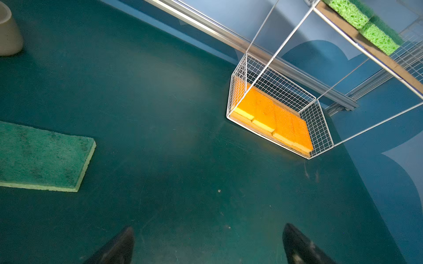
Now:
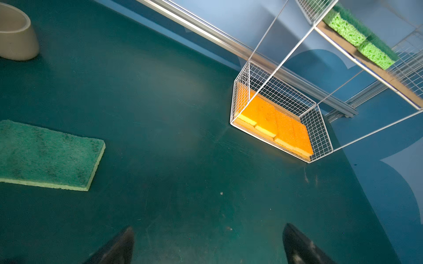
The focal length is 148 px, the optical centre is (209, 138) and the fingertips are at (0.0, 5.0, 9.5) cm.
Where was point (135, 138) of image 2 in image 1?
[128, 135]
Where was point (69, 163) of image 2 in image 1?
[56, 163]
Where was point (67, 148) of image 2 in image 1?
[53, 147]
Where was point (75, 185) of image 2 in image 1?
[63, 186]
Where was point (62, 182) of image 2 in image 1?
[48, 183]
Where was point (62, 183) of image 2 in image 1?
[48, 184]
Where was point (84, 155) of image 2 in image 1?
[73, 155]
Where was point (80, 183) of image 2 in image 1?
[68, 184]
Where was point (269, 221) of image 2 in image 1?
[269, 218]
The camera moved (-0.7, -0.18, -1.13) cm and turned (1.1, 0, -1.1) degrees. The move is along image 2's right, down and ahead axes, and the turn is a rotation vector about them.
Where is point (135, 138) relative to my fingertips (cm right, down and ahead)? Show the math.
Same point in image 1: (128, 135)
Lens distortion: small
Corrected for the turn = (128, 135) rotated by (-1.1, 0, 1.1) degrees = (128, 136)
Shift in x = 128 - 135 = -7 px, too small to triangulate
Depth by eye ≈ 26.5 cm
Right of the camera ≈ -13.1 cm
Down from the camera ≈ -0.1 cm
From the fingertips = (right, down, depth) - fingertips = (-13.1, -0.1, 26.5) - (0.0, 5.0, 9.5) = (-13.1, -5.1, 17.0) cm
If I closed now, would that point be between the fingertips? no
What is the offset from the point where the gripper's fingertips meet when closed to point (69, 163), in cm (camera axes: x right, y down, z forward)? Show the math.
Same point in image 1: (56, 163)
Lens distortion: small
Corrected for the turn = (56, 163) rotated by (-1.1, 0, 1.1) degrees = (55, 163)
Shift in x = 55 - 69 = -14 px
Pixels from centre = 55 - 209 = -154 px
Depth = (focal length · move right - pixels from centre · move ahead) / shift = (148 · (-0.7) - (-154) · (-1.13)) / (-14) = (-103.6 - 174.02) / (-14) = -277.62 / (-14) = 19.8 cm
Right of the camera ≈ -18.8 cm
Down from the camera ≈ 3.1 cm
From the fingertips = (right, down, depth) - fingertips = (-18.8, 3.1, 19.8) - (0.0, 5.0, 9.5) = (-18.8, -1.9, 10.3) cm
If I closed now, would that point be between the fingertips? no
